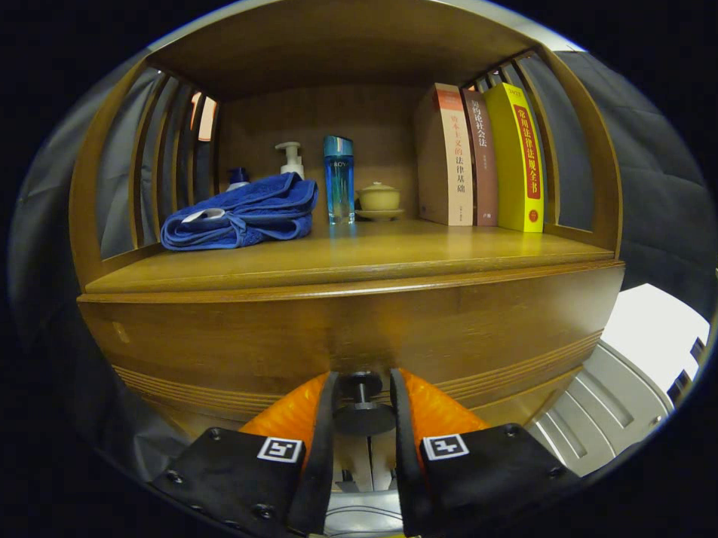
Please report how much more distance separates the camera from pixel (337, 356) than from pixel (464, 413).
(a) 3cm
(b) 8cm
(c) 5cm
c

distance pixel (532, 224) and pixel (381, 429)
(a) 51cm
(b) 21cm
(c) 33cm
c

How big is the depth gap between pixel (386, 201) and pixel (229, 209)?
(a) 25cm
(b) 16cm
b

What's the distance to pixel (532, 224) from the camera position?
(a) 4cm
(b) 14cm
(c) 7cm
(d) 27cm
d

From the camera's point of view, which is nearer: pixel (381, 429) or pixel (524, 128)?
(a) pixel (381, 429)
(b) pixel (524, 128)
a

